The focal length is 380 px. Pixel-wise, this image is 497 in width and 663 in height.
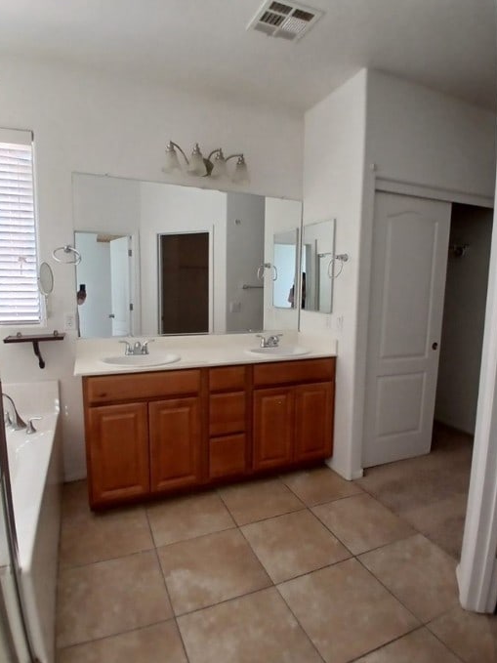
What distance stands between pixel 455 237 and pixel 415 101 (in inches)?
57.4

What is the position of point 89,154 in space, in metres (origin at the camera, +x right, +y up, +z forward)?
(-1.03, 1.14, 2.52)

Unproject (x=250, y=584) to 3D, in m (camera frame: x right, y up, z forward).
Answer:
(0.01, -1.16, 1.74)

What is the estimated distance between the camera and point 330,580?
176 centimetres

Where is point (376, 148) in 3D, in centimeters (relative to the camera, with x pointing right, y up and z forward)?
(82, 117, 245)

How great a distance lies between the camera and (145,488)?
232 centimetres

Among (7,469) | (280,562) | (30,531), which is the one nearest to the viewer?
(7,469)

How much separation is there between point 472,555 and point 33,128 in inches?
128

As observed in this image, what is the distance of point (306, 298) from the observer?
3105mm

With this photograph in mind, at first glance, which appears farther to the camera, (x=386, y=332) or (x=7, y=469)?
(x=386, y=332)

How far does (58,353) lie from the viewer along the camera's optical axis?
2555 mm

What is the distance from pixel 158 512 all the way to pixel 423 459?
2033mm

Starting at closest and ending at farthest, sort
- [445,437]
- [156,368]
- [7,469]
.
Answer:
[7,469]
[156,368]
[445,437]

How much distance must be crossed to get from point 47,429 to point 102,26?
7.28 feet

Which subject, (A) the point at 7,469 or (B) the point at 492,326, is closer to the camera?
(A) the point at 7,469

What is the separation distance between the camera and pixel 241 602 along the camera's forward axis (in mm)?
1644

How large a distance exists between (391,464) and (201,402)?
5.16 feet

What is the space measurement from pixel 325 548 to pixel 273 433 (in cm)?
82

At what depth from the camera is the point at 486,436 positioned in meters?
1.50

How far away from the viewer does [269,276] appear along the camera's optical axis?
3.11m

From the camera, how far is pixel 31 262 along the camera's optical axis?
8.17 feet

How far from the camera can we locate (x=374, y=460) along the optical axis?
284 cm

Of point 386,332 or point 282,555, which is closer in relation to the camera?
point 282,555
